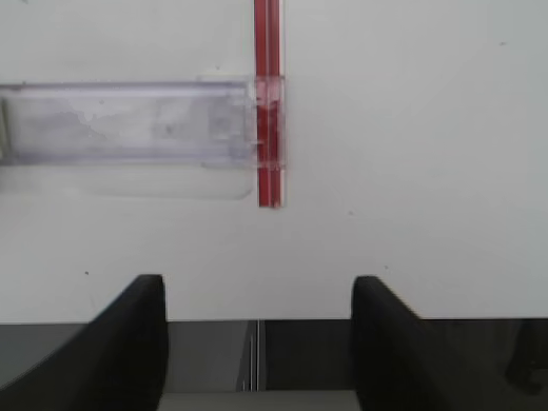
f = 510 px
Q: What's the camera's distance to the surface at (x=186, y=182)? Give it in m. Digits only.
A: 0.227
Q: What depth would a depth sensor at the camera report for the surface at (x=260, y=403)? Give it in m. Digits only.
A: 0.262
Q: Estimate depth: the surface at (x=465, y=176). Give it in m. Digits only.
A: 0.230
Q: Along the viewing direction, how far away is the surface at (x=484, y=214)? Give it in m. Digits only.
A: 0.236
Q: From the camera, how far is the surface at (x=14, y=180)? Give it in m. Digits only.
A: 0.225
